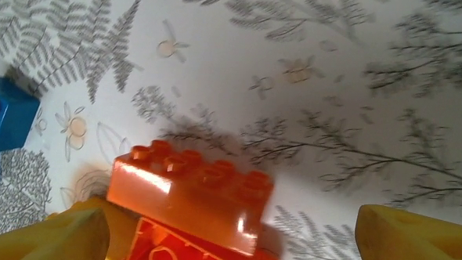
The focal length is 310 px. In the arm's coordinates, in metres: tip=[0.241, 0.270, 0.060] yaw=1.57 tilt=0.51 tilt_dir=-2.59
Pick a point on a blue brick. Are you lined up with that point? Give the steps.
Blue brick: at (5, 109)
Spot straight below the gripper: (247, 200)
Offset right in the image: about -0.125 m
Offset up in the image: about 0.035 m
Image right, in the arm's axes = (cos(yaw), sin(yaw)) = (cos(1.57), sin(1.57)) = (0.001, 1.000)
Image up, in the arm's axes = (-sin(yaw), cos(yaw)) = (-1.000, 0.001)
Move = offset right * image right + offset up * image up = -0.125 * (0.001, 1.000) + 0.035 * (-1.000, 0.001) = (-0.035, -0.125) m
Goal = tip + move = (0.241, 0.270) + (-0.035, -0.125) = (0.206, 0.145) m
Length of the move = sqrt((-0.035)^2 + (-0.125)^2) = 0.130 m
Lined up (within 0.02 m)? 0.130 >= 0.02, so no
